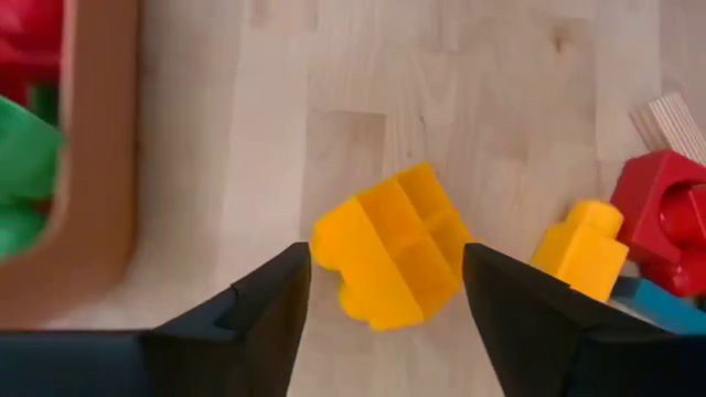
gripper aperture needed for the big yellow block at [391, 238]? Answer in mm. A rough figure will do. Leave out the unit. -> 72
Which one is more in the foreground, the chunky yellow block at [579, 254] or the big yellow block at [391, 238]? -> big yellow block
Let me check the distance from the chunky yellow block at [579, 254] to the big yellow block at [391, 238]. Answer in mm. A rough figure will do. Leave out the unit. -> 111
